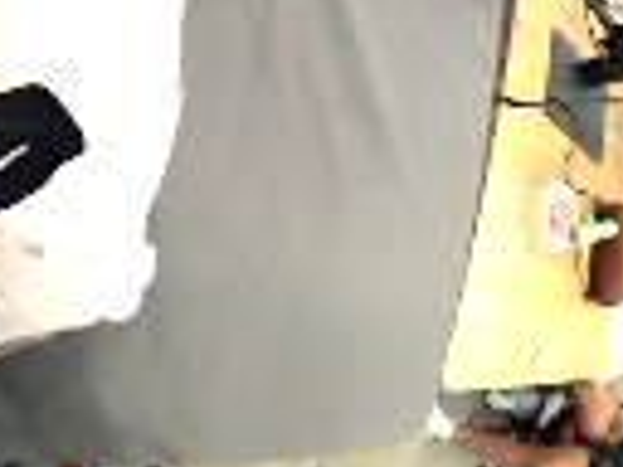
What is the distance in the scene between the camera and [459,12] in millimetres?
343

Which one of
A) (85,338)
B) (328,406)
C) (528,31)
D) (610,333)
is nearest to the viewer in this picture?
(85,338)

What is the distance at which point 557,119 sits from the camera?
48.5 centimetres

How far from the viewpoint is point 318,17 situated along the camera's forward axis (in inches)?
10.87

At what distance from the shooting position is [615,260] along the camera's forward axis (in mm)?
528

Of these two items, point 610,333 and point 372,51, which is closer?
point 372,51

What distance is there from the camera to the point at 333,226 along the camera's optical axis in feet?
0.954

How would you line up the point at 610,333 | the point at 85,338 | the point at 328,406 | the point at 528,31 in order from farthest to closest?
1. the point at 610,333
2. the point at 528,31
3. the point at 328,406
4. the point at 85,338

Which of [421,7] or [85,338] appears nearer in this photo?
[85,338]

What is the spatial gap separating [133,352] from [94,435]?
0.217ft

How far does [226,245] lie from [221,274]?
20 mm

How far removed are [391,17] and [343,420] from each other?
360 millimetres

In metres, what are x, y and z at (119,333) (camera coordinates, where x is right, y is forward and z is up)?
(-0.126, 0.226, -0.061)

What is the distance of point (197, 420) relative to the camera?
0.811 ft

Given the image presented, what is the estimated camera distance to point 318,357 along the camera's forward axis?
0.953 ft

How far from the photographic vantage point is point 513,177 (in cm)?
45.3

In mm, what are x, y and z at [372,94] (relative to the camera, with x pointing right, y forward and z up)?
(48, 300, 115)

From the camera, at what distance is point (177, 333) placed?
0.796 ft

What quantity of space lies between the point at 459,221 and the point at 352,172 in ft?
0.426

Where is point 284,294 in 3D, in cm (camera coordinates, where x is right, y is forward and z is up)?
(-2.0, 27.6, -4.4)

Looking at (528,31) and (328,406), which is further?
(528,31)

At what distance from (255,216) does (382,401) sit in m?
0.204

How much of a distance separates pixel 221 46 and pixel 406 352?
0.295 m
